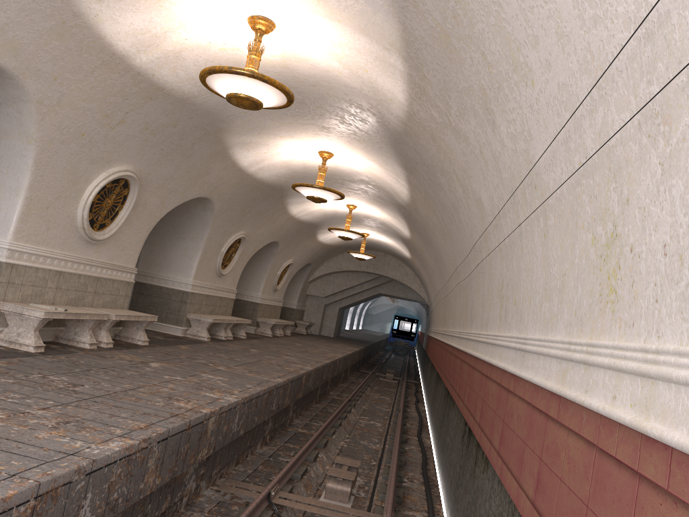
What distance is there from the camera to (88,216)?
27.5 feet

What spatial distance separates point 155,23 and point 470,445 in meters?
5.57

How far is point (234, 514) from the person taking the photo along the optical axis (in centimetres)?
596

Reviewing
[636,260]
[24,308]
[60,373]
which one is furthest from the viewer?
[24,308]

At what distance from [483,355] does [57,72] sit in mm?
5287

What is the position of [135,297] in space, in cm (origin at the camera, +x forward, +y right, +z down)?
(1313, -460, 85)

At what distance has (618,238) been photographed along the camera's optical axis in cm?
220

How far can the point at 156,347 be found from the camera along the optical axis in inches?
391

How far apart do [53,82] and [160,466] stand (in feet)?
14.0

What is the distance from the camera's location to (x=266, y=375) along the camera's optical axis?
357 inches

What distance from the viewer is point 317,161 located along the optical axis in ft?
38.8

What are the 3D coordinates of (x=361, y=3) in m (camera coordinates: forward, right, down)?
(5.09, 0.15, -2.17)

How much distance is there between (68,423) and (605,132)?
3.95m

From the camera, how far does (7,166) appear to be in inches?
278

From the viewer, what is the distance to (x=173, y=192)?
10398 mm

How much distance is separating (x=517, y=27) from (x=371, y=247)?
2115cm

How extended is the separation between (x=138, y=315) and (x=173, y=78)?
3.86m

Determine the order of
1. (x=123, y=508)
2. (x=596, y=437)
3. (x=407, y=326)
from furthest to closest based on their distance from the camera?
(x=407, y=326) > (x=123, y=508) > (x=596, y=437)

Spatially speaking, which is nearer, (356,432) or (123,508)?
(123,508)

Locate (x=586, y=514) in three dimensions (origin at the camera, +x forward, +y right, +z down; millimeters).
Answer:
(2146, 870, 921)

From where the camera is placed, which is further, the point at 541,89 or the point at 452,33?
the point at 452,33

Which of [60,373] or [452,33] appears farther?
[60,373]

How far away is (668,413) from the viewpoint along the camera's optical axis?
1.61 metres
